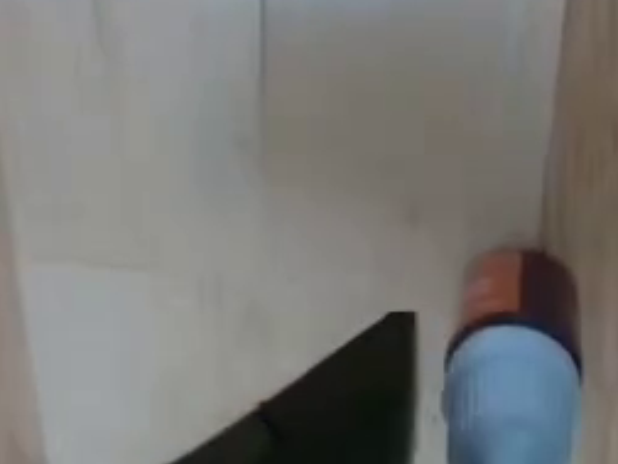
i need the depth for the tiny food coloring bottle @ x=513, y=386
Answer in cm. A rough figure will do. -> 9 cm, roughly.
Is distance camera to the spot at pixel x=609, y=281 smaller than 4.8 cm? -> no
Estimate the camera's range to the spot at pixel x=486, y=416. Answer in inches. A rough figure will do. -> Maybe 3 in.
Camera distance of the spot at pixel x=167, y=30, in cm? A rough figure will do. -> That's 12 cm.
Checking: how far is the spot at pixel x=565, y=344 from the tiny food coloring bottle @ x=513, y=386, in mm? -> Close to 13 mm.
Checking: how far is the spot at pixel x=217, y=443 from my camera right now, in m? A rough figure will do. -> Depth: 0.07 m.
